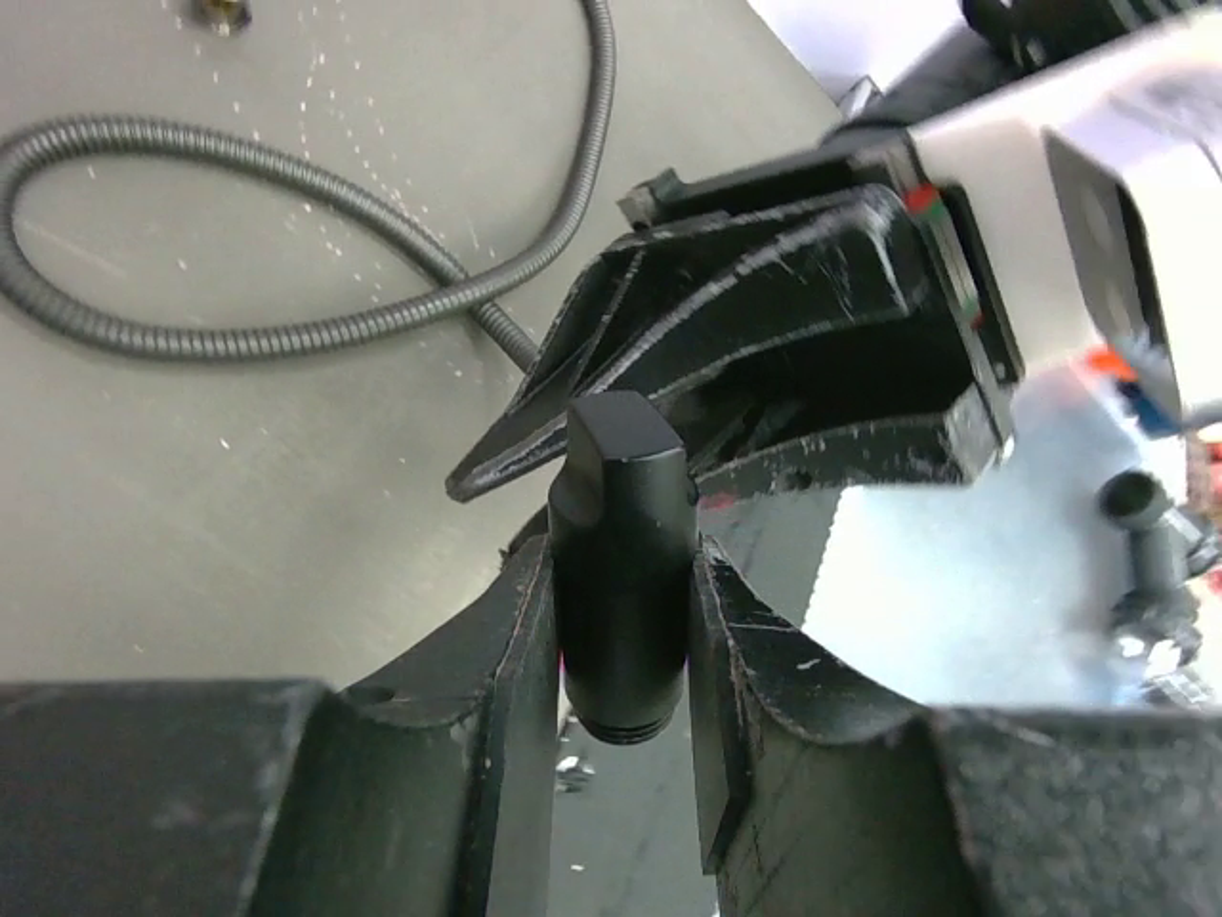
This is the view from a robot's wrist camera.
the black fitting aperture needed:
2.2 centimetres
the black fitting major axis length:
6.4 centimetres
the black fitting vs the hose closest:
the black fitting
